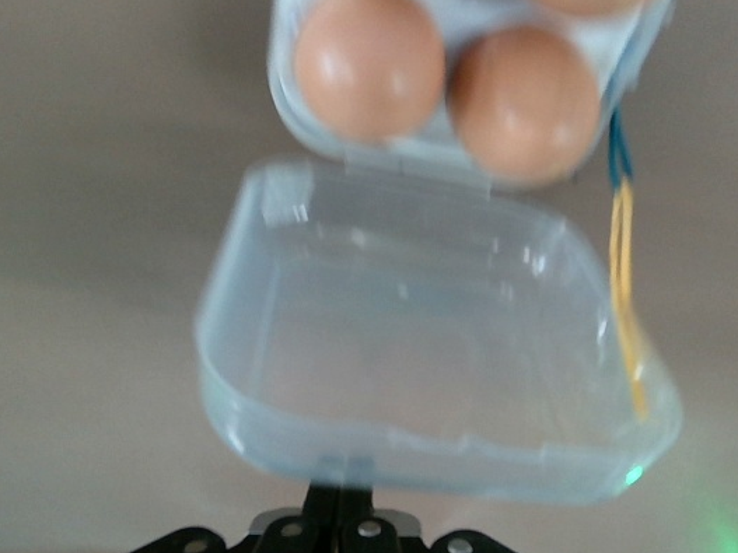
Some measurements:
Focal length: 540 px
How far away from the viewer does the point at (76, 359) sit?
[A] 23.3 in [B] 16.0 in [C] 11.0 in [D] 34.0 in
C
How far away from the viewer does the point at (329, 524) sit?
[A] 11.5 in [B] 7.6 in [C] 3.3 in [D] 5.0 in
D
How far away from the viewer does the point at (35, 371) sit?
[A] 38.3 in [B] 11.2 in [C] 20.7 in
B
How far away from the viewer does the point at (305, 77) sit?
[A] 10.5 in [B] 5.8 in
B
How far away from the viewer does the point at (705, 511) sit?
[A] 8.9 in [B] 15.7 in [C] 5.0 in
B
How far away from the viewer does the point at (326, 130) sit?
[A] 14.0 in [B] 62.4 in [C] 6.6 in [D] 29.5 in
C
